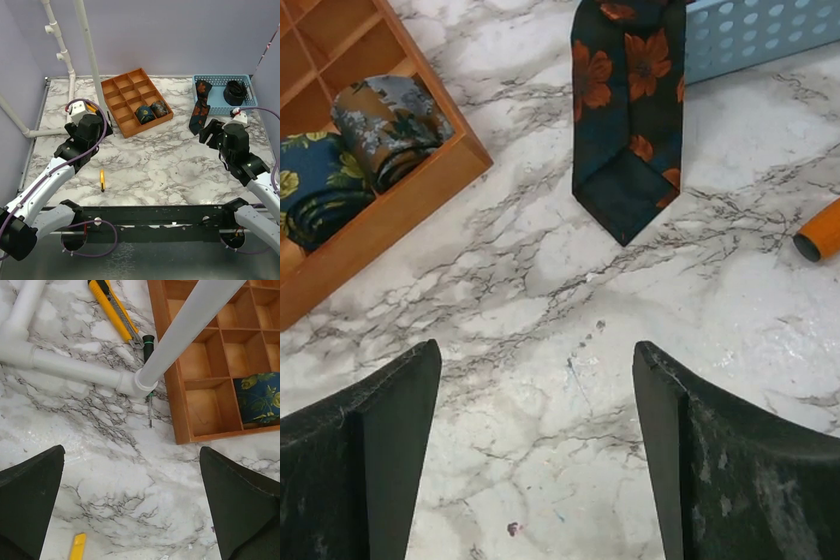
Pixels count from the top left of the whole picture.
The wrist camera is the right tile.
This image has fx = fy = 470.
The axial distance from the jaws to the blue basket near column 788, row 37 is 0.25 meters.
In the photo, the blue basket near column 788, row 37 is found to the right of the gripper.
